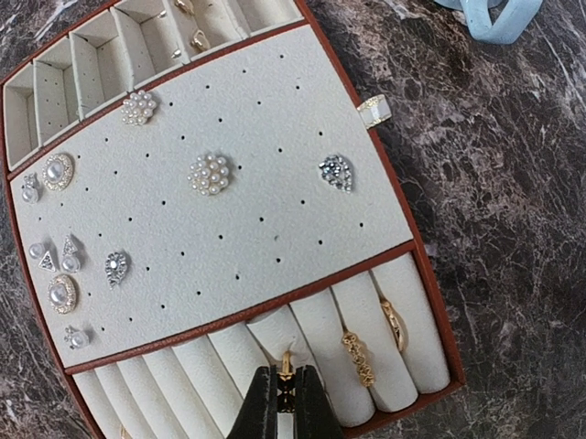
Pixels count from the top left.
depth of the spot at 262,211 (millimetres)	100
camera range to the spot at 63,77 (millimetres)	127
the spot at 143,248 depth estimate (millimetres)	101
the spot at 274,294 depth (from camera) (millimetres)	99
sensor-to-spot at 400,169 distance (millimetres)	123
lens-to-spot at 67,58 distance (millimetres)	121
